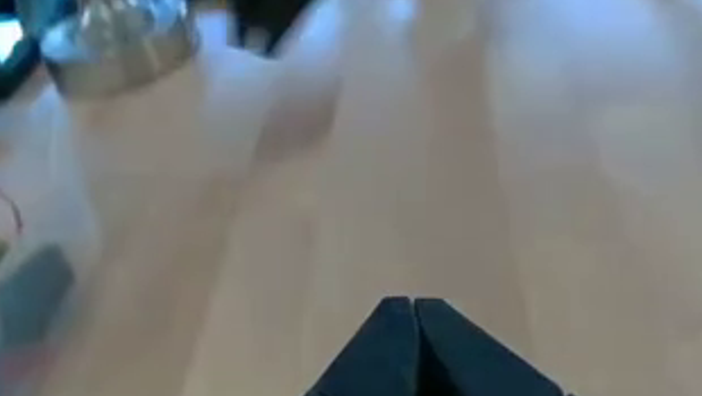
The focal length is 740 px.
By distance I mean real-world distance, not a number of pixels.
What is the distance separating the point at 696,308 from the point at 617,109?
0.484 ft

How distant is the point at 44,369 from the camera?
31.7cm

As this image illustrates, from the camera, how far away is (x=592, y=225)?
32.4cm

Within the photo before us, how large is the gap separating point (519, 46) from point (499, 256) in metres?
0.201

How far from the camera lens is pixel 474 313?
0.296m

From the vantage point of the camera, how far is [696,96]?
38.7 cm

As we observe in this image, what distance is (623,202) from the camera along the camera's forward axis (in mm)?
332

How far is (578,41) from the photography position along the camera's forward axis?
462 millimetres

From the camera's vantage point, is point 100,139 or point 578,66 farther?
point 100,139

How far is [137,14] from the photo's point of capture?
1.858ft

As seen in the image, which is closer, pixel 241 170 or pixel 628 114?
pixel 628 114

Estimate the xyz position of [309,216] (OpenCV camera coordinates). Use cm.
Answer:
(-2.1, 0.9, 37.3)

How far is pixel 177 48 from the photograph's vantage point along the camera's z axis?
22.32 inches

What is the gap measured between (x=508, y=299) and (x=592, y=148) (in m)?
0.112

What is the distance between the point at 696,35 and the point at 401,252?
0.791ft

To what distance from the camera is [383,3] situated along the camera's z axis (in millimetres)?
577

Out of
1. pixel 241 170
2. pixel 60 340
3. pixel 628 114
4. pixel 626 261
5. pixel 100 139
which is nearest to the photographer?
pixel 626 261

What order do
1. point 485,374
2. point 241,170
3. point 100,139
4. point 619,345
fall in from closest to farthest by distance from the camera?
point 485,374 → point 619,345 → point 241,170 → point 100,139

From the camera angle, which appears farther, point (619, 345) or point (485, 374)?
point (619, 345)

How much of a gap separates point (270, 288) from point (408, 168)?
4.10 inches

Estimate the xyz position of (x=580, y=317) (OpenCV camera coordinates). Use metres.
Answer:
(0.088, 0.046, 0.283)

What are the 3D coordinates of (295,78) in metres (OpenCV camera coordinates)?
(-0.038, -0.082, 0.504)

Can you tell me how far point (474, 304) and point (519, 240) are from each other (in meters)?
0.043
